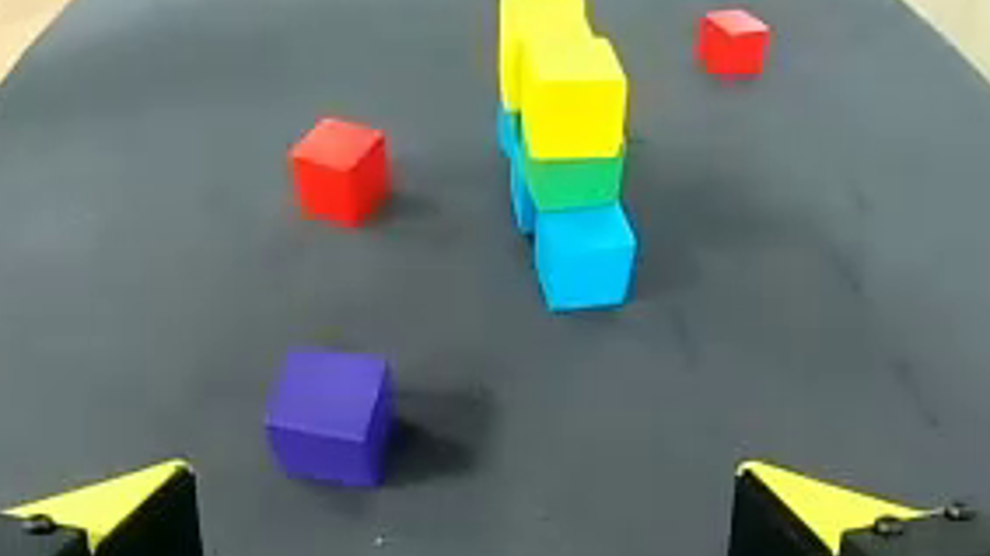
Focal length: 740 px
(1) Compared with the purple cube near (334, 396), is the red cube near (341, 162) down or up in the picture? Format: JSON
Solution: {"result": "up"}
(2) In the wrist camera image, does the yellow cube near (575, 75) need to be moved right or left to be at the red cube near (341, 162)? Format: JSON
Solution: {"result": "left"}
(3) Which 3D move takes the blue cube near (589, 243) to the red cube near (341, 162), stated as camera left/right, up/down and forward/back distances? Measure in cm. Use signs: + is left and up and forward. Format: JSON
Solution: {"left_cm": 9.4, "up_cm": 3.1, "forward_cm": 3.4}
